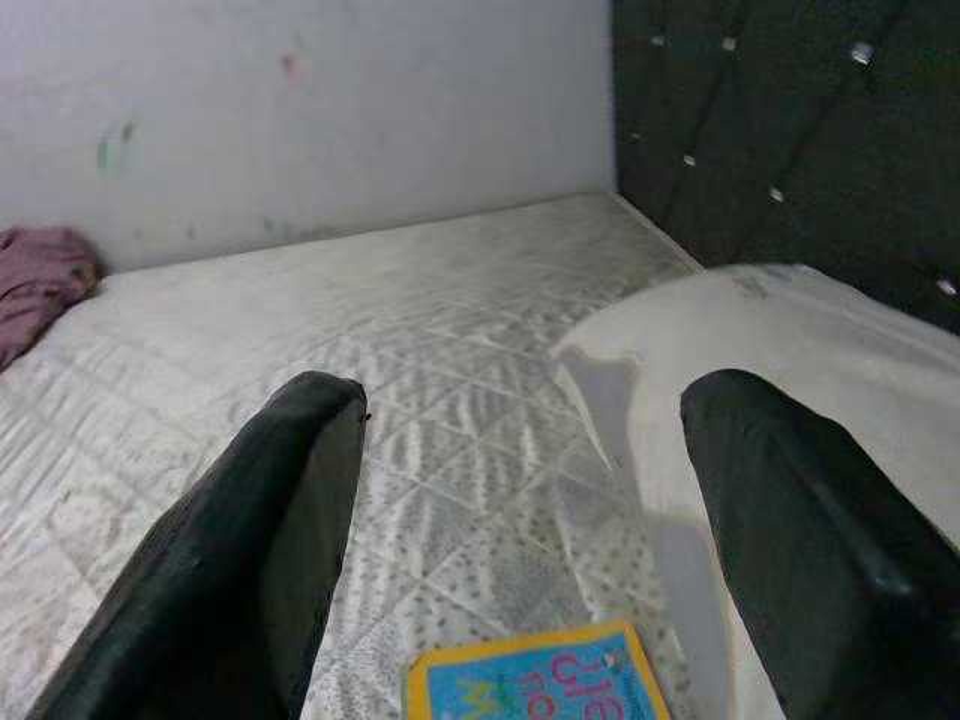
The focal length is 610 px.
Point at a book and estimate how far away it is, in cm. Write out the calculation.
Position in the image: (540, 684)
Edge pixels: (408, 670), (651, 670)
Size in the image = 651 - 408 = 243 px
Actual size ~ 19.2 cm
Depth = focal length * actual size / size in the image = 610 * 19.2 / 243 = 48.2 cm
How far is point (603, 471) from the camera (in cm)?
66.7
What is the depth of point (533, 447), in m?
0.715
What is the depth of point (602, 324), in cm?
71.6
